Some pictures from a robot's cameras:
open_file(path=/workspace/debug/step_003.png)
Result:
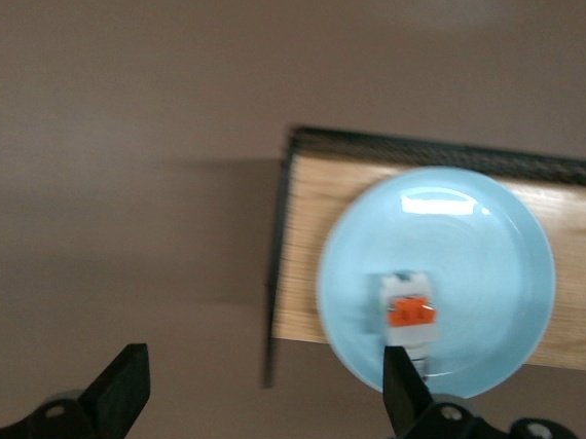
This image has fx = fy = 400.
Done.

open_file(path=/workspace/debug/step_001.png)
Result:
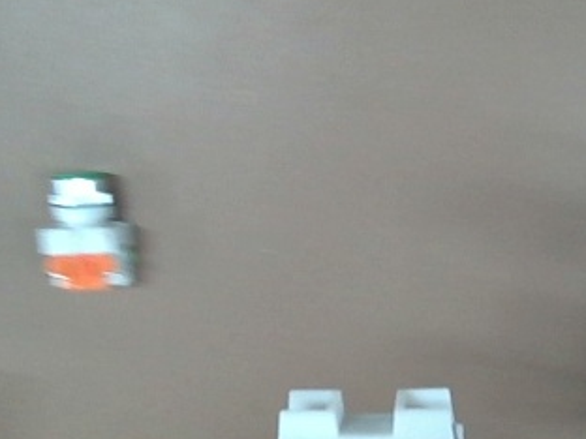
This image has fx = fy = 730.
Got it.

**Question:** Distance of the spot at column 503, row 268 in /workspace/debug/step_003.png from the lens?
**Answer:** 327 millimeters

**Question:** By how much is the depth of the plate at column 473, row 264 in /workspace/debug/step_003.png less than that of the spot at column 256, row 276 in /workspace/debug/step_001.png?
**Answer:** 112 millimeters

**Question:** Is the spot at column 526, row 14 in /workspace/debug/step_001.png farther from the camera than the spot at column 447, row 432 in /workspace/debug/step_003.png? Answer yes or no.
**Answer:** yes

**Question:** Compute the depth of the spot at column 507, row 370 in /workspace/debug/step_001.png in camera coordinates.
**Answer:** 430 millimeters

